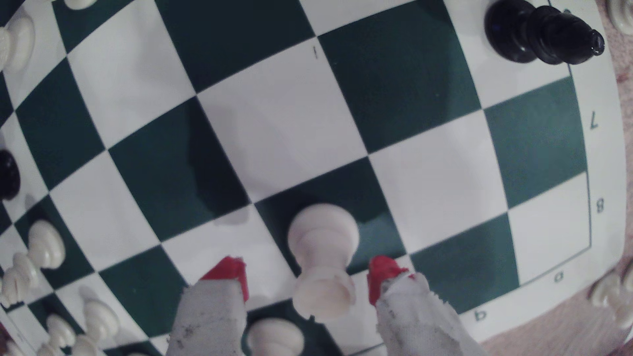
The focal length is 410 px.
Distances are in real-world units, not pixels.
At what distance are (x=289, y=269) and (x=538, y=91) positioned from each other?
0.10 m

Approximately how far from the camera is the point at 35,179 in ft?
0.37

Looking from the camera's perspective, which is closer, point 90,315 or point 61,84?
point 61,84

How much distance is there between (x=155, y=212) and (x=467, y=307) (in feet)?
0.38

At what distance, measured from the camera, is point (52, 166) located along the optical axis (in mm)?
111

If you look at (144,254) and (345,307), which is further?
(144,254)

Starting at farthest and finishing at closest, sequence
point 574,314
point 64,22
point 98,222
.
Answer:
1. point 574,314
2. point 98,222
3. point 64,22

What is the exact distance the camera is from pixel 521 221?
0.13 metres

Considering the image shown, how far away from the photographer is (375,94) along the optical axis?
0.11 m

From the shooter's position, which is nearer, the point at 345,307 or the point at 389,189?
the point at 345,307

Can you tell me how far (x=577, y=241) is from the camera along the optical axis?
0.435 feet

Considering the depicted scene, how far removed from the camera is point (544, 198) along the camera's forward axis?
124 mm

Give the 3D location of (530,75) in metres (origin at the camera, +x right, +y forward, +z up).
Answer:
(0.061, 0.107, 0.034)

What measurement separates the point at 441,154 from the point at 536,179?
0.04m

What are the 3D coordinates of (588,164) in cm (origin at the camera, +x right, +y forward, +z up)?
(9.3, 12.0, 0.8)

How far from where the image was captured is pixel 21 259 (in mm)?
98

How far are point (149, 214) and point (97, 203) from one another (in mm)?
22

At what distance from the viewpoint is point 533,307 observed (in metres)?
0.14

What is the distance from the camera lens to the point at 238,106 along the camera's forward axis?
108mm

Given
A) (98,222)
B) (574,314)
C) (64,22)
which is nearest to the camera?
(64,22)

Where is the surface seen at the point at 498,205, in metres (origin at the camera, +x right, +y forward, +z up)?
(0.054, 0.124, -0.006)

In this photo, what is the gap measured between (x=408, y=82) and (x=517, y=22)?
3.7cm

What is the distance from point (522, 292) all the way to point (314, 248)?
0.296 feet
